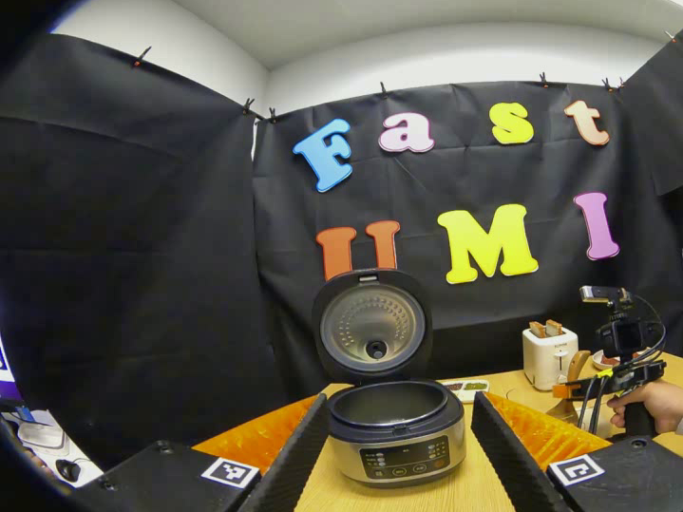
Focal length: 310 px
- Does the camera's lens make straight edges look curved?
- Yes, it is a wide-angle view that bends straight edges, such as the top of the backdrop.
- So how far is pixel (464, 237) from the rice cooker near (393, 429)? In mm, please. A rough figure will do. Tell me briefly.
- The segment joining pixel (464, 237) and the rice cooker near (393, 429) has a length of 849 millimetres.
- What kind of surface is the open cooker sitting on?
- It is sitting on a light, wood-coloured tabletop.
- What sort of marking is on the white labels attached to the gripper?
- Each label has a black-and-white square marker made of blocky shapes.
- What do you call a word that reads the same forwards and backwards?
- It is called a palindrome.
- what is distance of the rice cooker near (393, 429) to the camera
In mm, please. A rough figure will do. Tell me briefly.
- The rice cooker near (393, 429) sits 349 millimetres from the camera.
